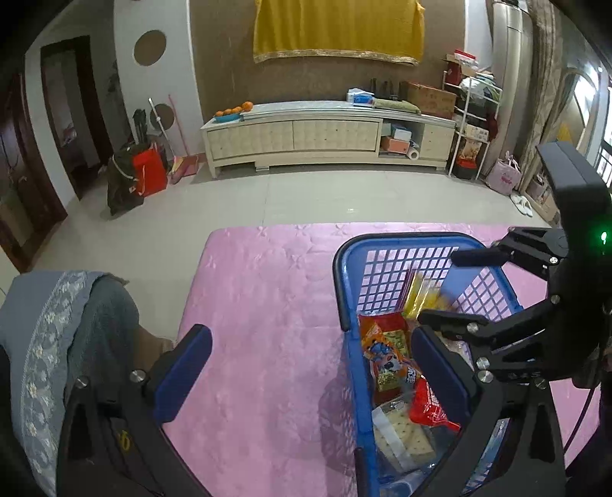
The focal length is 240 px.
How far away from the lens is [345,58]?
1.159 m

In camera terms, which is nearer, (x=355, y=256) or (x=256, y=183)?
(x=355, y=256)

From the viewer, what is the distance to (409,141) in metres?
1.336

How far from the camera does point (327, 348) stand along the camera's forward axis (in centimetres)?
26.5

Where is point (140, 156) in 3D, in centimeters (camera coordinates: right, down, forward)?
(-113.6, -67.0, 115.6)

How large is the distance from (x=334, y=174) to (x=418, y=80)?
1054 millimetres

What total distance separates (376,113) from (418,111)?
0.298 meters

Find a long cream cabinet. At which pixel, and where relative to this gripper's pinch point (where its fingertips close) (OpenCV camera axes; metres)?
(328, 133), offset (0.114, -0.785, 1.157)

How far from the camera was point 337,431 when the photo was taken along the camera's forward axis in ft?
0.644

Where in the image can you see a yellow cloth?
[339,28]

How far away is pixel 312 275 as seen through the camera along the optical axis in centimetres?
34.0

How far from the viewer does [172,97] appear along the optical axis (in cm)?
119.0

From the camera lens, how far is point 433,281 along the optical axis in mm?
249

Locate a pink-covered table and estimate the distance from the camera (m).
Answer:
(260,306), 0.305 m

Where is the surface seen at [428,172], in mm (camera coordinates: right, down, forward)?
(856, -608, 1465)

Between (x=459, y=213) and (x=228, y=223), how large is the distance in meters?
1.293

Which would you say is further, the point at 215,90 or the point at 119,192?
the point at 215,90

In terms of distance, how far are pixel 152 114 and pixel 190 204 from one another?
2.977ft

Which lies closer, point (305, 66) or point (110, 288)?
point (110, 288)

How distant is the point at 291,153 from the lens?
1.365m
